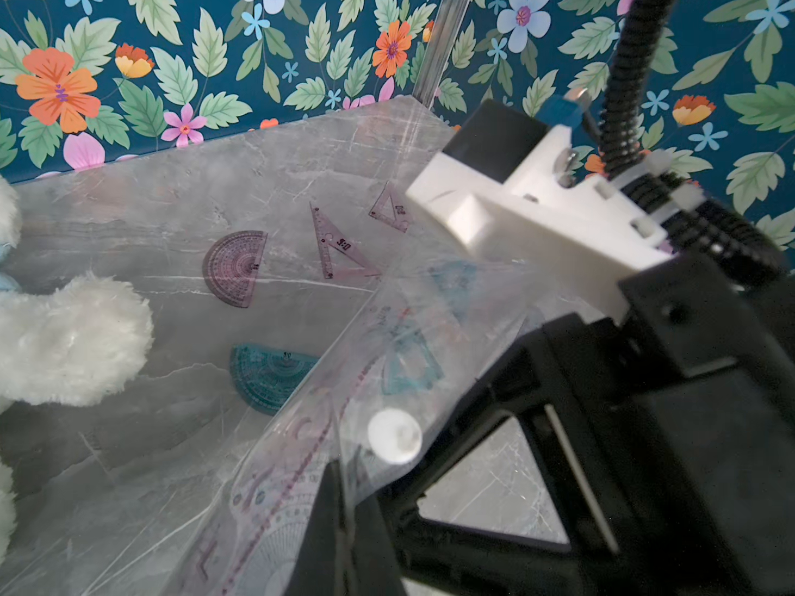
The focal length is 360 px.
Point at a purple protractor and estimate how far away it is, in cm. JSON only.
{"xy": [229, 264], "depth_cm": 39.3}
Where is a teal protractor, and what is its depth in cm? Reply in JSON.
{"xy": [268, 372], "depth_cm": 33.2}
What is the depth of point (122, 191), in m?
0.422
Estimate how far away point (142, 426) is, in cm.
28.5
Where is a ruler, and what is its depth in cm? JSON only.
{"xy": [330, 236], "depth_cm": 44.8}
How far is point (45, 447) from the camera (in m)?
0.264
